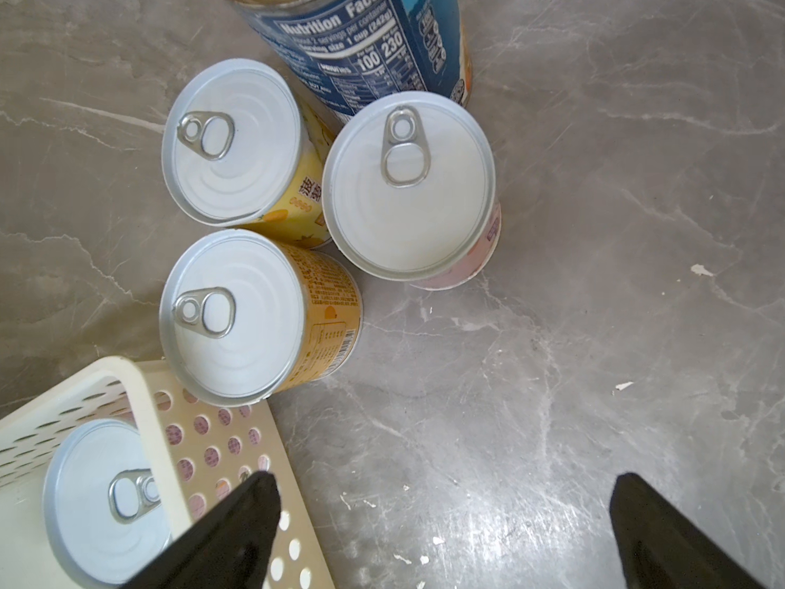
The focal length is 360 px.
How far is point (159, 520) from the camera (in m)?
0.164
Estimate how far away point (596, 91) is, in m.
0.200
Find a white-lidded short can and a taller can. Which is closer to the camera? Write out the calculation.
White-lidded short can: at (408, 179), depth ≈ 15.4 cm
Taller can: at (365, 30), depth ≈ 12.3 cm
Comparison: 12.3 < 15.4
Closer: taller can
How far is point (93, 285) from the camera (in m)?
0.258
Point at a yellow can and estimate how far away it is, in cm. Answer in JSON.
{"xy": [246, 140], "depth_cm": 16.9}
